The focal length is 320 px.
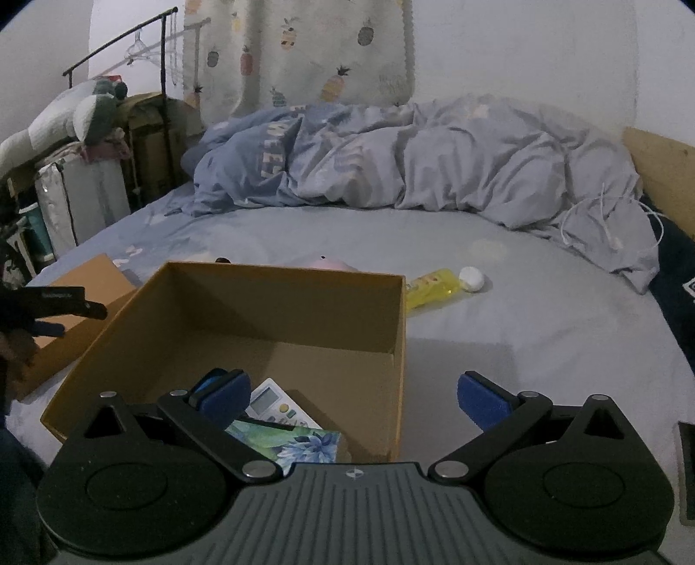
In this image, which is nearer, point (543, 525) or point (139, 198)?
point (543, 525)

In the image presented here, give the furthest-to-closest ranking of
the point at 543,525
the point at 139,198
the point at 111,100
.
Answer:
1. the point at 139,198
2. the point at 111,100
3. the point at 543,525

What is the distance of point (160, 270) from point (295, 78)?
120.3cm

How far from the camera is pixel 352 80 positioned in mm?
1093

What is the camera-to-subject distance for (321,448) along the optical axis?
0.218 meters

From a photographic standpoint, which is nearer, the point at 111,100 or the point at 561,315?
the point at 561,315

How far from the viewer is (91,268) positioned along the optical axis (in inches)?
19.15

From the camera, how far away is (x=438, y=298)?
0.488 m

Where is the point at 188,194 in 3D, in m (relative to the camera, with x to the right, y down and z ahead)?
(-0.601, -0.374, 1.003)

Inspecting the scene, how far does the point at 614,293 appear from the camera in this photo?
519 mm

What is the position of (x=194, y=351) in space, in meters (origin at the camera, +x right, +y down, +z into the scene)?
(-0.215, 0.068, 0.387)

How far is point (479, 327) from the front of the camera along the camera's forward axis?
44.3cm

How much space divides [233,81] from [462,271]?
1.353m

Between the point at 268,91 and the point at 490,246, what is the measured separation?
46.41 inches

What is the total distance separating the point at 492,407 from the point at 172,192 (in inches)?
51.92

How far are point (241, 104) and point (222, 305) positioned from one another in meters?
1.263

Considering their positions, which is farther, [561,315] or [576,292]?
[576,292]

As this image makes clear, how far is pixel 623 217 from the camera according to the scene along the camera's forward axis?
0.648 meters

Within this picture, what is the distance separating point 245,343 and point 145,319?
0.443 ft

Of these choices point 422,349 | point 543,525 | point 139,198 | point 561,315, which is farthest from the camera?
point 139,198

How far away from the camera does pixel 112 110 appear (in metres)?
0.760

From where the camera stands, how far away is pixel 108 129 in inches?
31.11

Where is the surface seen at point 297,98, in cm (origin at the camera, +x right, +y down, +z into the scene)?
(-25.5, -85.6, 117.5)
